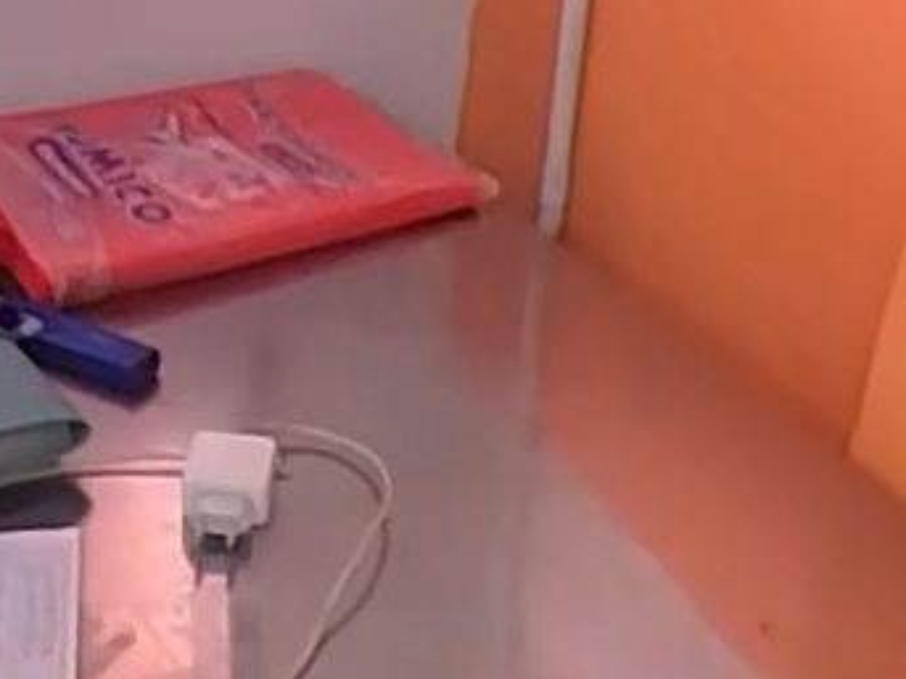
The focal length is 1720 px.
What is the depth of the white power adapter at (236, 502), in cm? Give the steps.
Opposite edges: (227, 432), (227, 553)
Real span ≈ 6.8 cm
Span in pixels = 553 - 432 = 121 px
Distance from the camera = focal length × real span / span in pixels = 1720 × 6.8 / 121 = 96.7 cm
